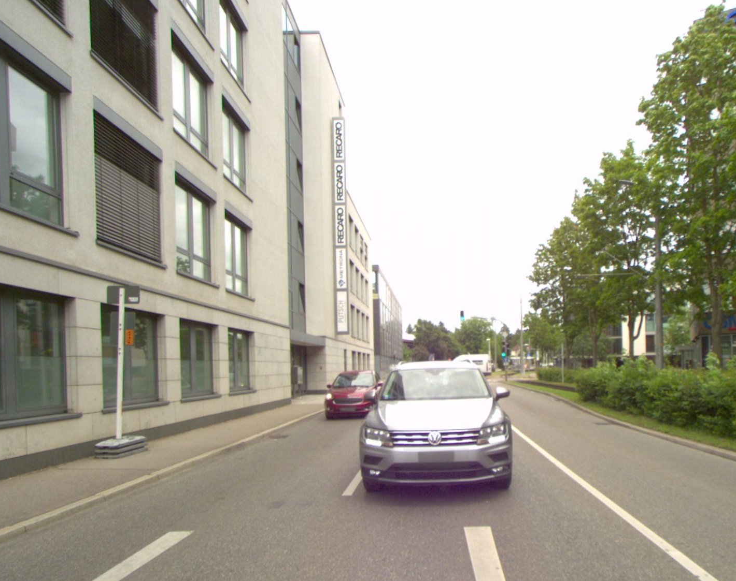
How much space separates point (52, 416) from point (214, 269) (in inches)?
263

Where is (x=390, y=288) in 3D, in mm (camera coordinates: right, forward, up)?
(3635, 67506, 111)

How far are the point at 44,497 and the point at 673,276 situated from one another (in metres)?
22.2

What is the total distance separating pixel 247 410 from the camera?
15545 millimetres

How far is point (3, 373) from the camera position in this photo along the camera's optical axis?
767 cm

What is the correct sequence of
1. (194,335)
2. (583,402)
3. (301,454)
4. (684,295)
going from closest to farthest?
1. (301,454)
2. (194,335)
3. (583,402)
4. (684,295)

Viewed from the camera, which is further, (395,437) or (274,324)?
(274,324)

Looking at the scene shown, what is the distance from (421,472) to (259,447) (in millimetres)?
6916

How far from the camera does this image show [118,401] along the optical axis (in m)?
8.98

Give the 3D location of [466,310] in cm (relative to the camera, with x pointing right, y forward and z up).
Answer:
(911, 4219, -188)

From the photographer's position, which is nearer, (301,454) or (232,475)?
(232,475)

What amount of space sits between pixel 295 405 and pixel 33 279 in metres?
13.4

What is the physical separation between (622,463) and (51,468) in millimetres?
9339

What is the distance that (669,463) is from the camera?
7082mm

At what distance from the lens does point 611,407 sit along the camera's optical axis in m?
13.6

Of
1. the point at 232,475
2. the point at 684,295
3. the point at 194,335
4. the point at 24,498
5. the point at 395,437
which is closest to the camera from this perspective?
the point at 395,437

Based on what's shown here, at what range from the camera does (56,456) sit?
804 cm

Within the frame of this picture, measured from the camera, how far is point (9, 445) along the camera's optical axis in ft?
23.9

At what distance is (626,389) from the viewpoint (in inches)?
483

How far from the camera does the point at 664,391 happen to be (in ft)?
32.9

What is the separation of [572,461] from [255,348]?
11.8 m

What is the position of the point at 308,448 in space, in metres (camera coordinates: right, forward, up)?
(-1.25, 10.14, -3.45)
